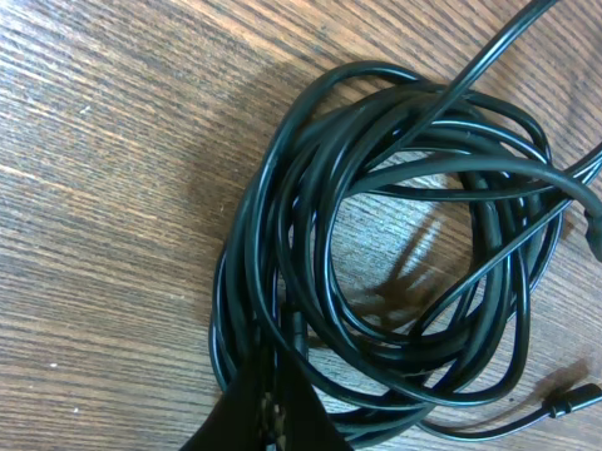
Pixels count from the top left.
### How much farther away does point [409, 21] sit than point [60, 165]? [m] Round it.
Around 0.02 metres

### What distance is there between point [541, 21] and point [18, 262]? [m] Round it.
Around 0.16 metres

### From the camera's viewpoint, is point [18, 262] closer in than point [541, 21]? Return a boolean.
True

